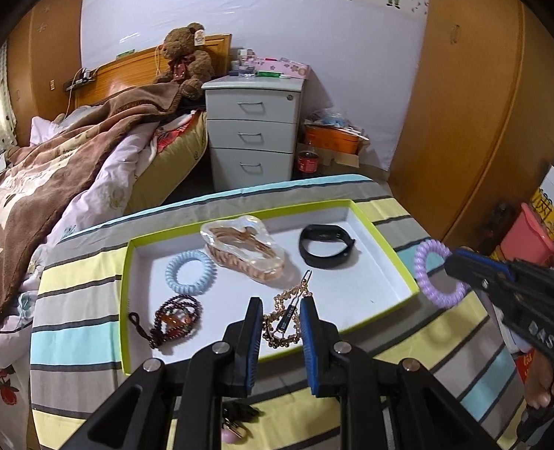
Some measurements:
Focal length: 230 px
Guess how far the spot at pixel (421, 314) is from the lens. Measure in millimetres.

The spot at pixel (421, 314) sits about 203 millimetres away.

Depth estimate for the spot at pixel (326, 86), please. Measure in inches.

I'd estimate 43.6 inches.

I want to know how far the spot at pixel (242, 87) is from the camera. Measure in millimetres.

Its depth is about 772 millimetres.

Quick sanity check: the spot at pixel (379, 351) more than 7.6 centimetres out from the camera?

yes

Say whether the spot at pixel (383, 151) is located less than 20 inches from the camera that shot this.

no

